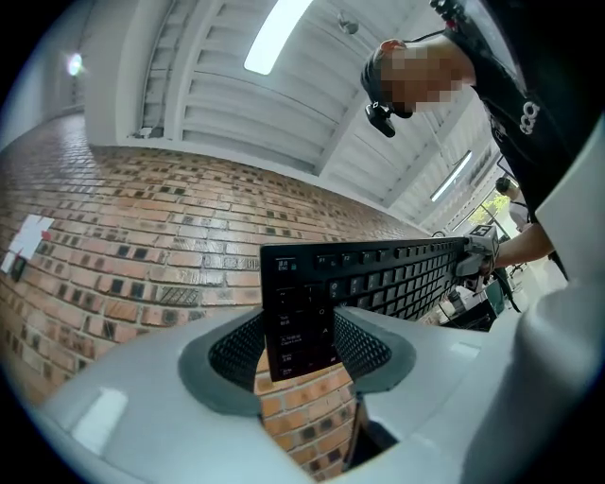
So is the keyboard at (x=377, y=279) further from the camera than 23 cm, would you say?
(A) Yes
(B) No
Answer: (B)
What's the length of the vector from the spot at (x=334, y=238) to the keyboard at (x=377, y=279)?
(A) 332.4 cm
(B) 700.7 cm
(C) 74.8 cm
(D) 157.7 cm
Answer: (C)
Which is the more faraway one, the spot at (x=244, y=277) or the spot at (x=354, y=366)?
(A) the spot at (x=244, y=277)
(B) the spot at (x=354, y=366)
Answer: (A)
Please report the distance between the lens and the spot at (x=345, y=176).
(A) 104.3 cm
(B) 185.9 cm
Answer: (B)
Work out which of the spot at (x=334, y=238) and the spot at (x=329, y=261) is closer to the camera.
(A) the spot at (x=334, y=238)
(B) the spot at (x=329, y=261)
Answer: (B)
